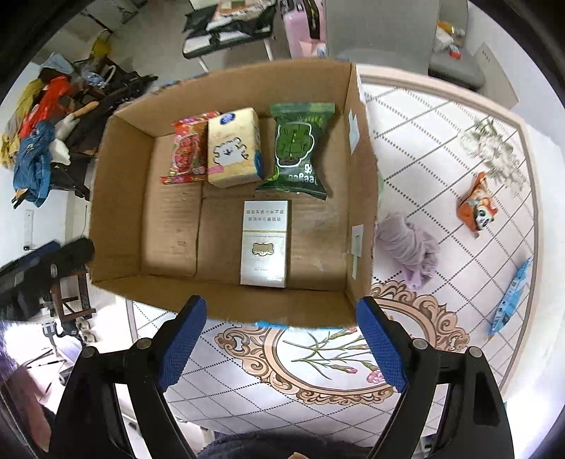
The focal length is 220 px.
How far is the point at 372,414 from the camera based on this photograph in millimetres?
265

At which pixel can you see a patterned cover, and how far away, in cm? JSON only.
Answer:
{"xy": [424, 148], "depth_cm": 24.9}

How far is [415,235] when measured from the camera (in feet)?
0.723

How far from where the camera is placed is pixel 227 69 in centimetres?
18.0

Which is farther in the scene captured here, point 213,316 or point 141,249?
point 141,249

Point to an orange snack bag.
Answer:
[477,208]

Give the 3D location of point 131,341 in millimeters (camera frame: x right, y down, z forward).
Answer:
(-313, 211, 340)

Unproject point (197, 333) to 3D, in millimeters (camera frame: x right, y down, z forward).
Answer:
(-42, 46, 96)

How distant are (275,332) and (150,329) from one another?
0.242 metres

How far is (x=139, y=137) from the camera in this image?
282 millimetres

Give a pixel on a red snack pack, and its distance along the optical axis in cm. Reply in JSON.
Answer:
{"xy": [187, 152], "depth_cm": 26.9}

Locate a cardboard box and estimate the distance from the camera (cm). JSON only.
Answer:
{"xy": [117, 198], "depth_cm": 26.1}

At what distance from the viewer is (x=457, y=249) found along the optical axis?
0.796ft

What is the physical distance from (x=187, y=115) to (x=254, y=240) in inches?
8.43

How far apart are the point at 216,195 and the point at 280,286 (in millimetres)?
156

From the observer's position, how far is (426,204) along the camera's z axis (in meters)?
0.252

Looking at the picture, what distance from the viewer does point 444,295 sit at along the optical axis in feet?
0.810

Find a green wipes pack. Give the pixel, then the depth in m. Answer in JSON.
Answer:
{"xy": [297, 148], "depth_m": 0.229}

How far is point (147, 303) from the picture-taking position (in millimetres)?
186

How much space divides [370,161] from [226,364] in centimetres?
34.6

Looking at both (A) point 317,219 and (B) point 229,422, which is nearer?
(A) point 317,219

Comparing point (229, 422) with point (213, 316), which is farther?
point (229, 422)

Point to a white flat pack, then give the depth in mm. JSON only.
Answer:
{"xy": [266, 244], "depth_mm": 263}
